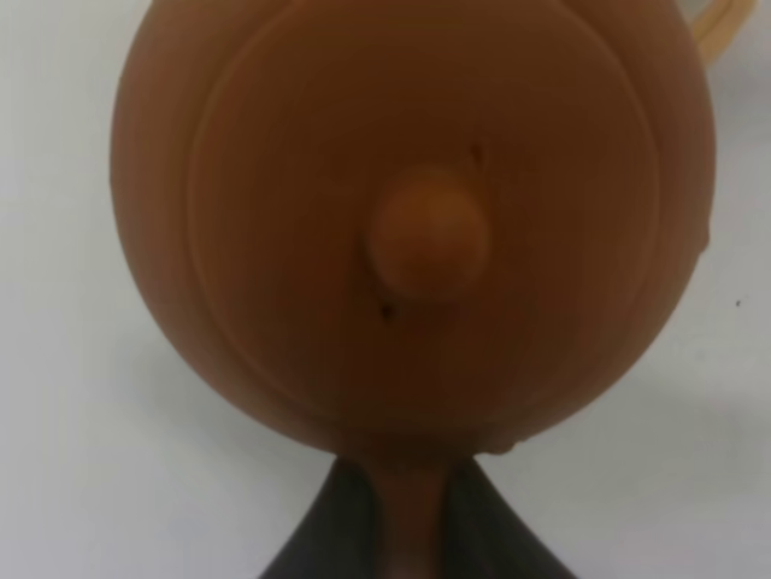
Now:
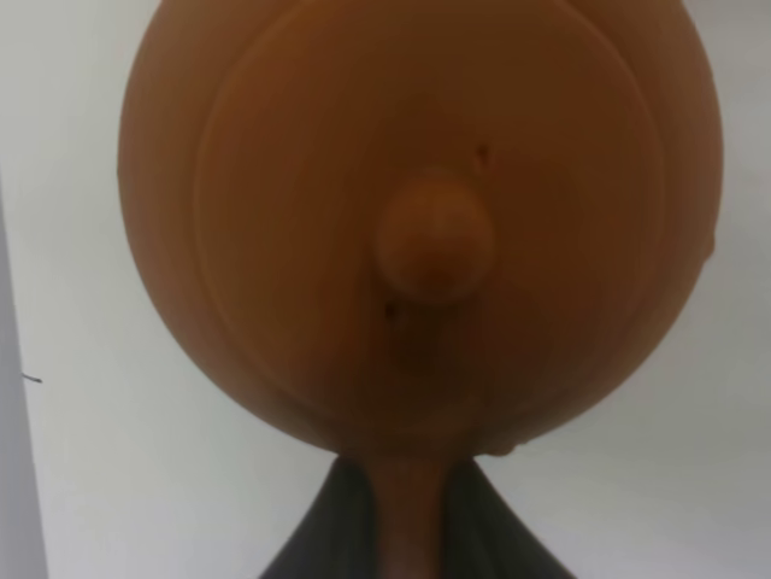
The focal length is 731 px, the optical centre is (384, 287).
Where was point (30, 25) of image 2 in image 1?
out of view
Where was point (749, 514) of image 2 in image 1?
out of view
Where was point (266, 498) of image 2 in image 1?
out of view
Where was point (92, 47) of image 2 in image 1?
[23, 98]
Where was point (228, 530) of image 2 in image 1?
out of view
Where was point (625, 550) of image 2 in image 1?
out of view
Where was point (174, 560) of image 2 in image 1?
out of view
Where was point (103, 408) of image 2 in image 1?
out of view
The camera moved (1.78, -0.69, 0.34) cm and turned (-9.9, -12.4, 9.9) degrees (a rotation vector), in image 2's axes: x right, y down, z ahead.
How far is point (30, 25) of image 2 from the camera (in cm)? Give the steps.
Match in image 1: out of view, so can't triangulate
Depth by eye ≈ 22.5 cm
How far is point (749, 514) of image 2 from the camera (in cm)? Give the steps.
Match in image 1: out of view, so can't triangulate
Depth by eye ≈ 17.6 cm
